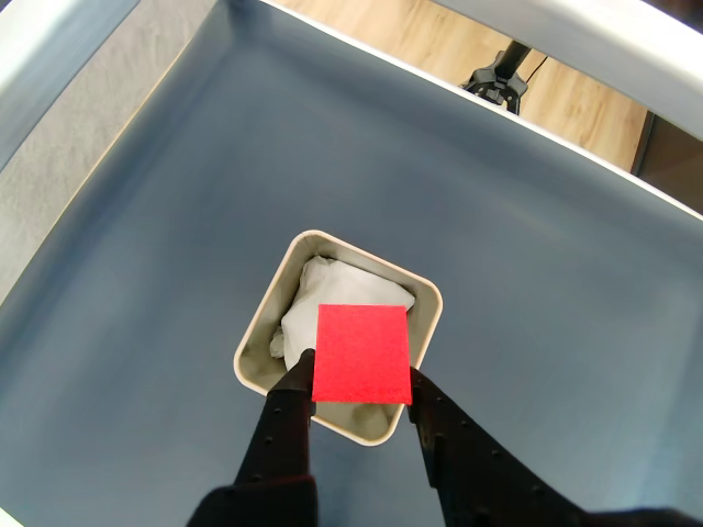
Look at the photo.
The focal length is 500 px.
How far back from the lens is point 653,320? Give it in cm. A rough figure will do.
24cm
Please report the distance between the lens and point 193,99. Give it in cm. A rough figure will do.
26cm
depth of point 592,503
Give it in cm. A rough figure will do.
22cm
